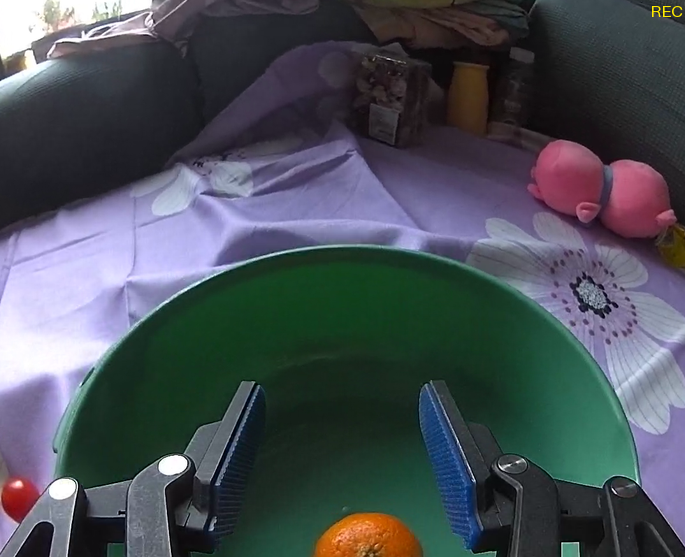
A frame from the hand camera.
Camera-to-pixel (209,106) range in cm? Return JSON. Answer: {"value_cm": 50.0}
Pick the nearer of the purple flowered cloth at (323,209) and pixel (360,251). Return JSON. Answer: {"value": "pixel (360,251)"}
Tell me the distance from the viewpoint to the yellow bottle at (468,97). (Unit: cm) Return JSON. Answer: {"value_cm": 55.3}
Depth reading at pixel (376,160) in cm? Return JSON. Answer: {"value_cm": 45.8}
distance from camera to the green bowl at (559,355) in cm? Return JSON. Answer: {"value_cm": 14.8}
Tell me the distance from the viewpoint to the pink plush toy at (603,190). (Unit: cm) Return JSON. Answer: {"value_cm": 35.2}
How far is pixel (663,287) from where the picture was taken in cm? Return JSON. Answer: {"value_cm": 30.5}
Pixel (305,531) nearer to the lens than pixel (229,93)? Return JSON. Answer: {"value": true}
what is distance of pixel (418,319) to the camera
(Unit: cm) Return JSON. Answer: {"value_cm": 18.7}
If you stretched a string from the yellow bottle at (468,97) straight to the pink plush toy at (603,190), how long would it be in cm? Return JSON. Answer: {"value_cm": 28.9}
